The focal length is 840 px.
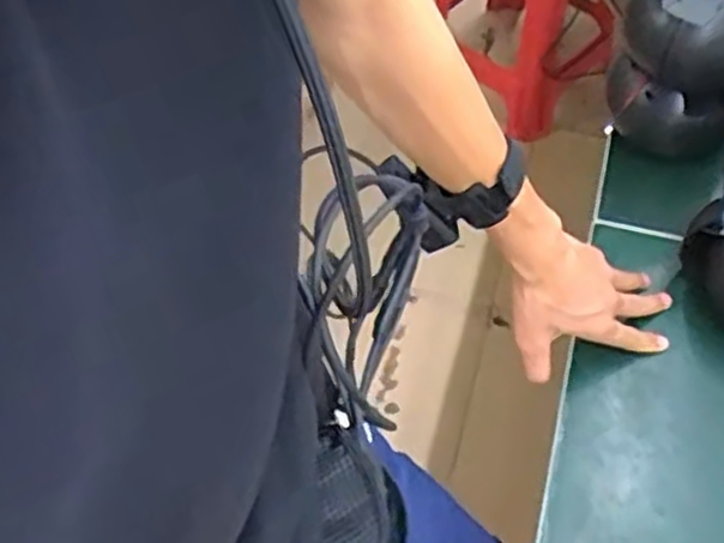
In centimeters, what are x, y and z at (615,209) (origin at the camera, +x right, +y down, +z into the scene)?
(24.2, -5.9, 78.6)

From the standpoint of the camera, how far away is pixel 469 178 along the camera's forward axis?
522mm

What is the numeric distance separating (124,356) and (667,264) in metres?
0.558

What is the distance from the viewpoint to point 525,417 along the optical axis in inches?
58.12

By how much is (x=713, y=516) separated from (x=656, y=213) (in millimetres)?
287

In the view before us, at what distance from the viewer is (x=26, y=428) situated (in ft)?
0.863

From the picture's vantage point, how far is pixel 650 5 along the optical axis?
71.0cm

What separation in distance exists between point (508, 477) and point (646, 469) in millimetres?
851

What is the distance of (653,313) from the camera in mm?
693

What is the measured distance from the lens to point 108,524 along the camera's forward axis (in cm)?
30.3

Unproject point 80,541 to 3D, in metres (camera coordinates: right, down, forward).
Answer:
(-0.095, 0.092, 0.299)

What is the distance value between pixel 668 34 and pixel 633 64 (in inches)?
2.46

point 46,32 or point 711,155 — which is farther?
point 711,155

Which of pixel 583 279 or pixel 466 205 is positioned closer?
pixel 466 205

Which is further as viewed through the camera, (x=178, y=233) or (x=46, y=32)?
(x=178, y=233)

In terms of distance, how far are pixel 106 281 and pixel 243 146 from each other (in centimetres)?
6.4

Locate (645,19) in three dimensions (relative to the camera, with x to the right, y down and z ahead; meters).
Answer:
(0.250, -0.222, 0.721)

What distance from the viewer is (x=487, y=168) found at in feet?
1.699

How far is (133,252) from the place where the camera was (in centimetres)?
27.0

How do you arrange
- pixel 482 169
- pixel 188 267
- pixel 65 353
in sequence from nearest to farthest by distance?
pixel 65 353, pixel 188 267, pixel 482 169

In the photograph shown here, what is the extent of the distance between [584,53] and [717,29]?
1.263 m

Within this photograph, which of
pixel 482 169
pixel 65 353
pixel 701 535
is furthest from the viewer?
pixel 701 535

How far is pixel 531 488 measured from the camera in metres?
1.446
